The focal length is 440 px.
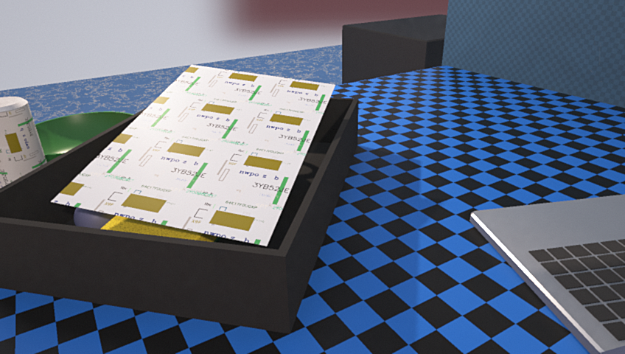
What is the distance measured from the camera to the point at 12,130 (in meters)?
0.476

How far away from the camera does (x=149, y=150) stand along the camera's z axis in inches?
18.78

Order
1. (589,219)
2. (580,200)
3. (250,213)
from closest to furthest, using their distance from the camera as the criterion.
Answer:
(250,213)
(589,219)
(580,200)

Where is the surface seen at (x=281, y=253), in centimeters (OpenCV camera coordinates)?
(-2.3, 5.5, 32.3)

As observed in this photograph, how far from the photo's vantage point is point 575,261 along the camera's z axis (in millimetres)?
406

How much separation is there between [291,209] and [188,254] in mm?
195

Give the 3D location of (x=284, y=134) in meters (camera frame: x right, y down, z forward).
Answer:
(-0.032, -0.048, 0.507)

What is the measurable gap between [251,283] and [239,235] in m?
0.059

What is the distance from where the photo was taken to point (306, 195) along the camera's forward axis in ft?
1.312

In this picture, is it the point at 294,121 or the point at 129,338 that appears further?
the point at 294,121

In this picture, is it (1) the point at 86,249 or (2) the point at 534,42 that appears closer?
(1) the point at 86,249

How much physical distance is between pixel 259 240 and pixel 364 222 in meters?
0.154

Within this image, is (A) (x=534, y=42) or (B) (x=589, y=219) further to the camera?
(A) (x=534, y=42)

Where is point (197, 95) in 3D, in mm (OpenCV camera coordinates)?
(-147, -104, 570)

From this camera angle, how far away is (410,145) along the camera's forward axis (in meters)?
0.693

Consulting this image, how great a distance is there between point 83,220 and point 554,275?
1.484 ft

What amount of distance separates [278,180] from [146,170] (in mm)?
135

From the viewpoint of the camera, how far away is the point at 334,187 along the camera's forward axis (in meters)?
0.509

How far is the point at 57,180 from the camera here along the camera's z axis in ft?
1.601

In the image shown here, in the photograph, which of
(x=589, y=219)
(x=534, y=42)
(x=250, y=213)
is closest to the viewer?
(x=250, y=213)

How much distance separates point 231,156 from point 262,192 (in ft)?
0.221

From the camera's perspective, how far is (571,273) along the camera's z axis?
0.391 metres

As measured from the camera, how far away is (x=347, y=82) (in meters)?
1.741
